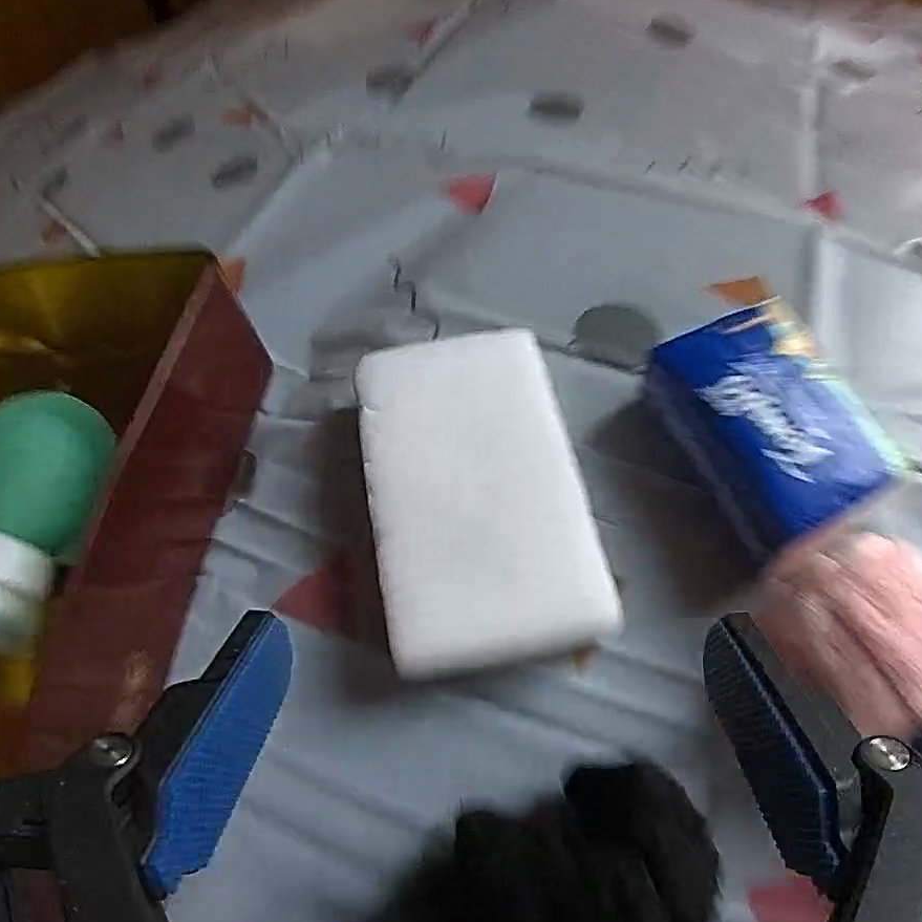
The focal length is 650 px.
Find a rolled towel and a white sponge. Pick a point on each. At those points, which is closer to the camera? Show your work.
Rolled towel: at (878, 636), depth ~ 12.5 cm
White sponge: at (480, 514), depth ~ 16.4 cm
Compare the depths: 12.5 < 16.4
Closer: rolled towel
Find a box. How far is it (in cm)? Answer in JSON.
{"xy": [165, 468], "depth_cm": 15.7}
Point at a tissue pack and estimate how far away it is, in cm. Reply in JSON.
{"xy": [772, 426], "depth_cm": 16.5}
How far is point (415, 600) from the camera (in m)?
0.153
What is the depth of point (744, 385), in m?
0.173
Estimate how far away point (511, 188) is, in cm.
27.1
